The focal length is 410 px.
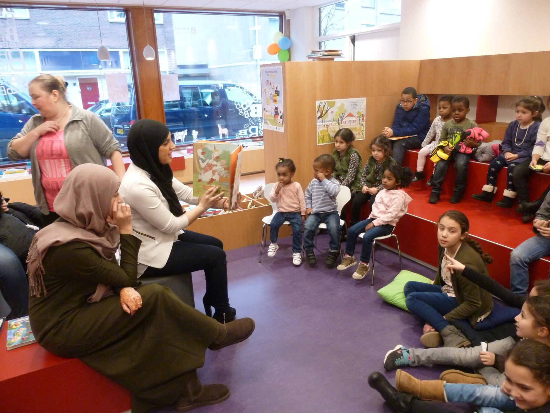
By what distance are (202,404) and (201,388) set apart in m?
0.09

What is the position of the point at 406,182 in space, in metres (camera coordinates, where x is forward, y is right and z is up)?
(3.74, 1.21, 0.22)

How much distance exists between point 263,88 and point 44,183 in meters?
2.65

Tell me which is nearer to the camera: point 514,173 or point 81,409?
point 81,409

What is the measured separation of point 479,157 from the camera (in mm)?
4113

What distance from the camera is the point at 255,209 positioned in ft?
14.2

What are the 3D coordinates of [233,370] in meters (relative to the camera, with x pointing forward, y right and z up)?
(2.50, -0.25, -1.01)

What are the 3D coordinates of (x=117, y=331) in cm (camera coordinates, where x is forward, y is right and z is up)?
(197, -76, -61)

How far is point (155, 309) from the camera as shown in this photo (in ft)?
6.61

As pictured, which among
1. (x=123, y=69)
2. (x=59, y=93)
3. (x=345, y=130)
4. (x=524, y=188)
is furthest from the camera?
(x=123, y=69)

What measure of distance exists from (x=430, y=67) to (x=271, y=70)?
6.89 ft

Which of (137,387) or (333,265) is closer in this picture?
(137,387)

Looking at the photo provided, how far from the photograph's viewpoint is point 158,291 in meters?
2.03

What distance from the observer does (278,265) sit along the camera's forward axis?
3.90m

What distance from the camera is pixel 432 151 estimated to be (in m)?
4.42

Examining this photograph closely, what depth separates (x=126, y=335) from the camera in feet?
6.58

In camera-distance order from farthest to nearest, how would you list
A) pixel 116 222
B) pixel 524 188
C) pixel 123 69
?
pixel 123 69, pixel 524 188, pixel 116 222

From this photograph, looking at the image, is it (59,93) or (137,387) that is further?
(59,93)

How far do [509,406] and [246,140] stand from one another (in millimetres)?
6731

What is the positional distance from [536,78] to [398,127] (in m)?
1.44

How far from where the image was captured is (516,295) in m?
2.29

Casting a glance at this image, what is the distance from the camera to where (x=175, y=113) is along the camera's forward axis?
7352mm

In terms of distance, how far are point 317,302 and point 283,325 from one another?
411 mm
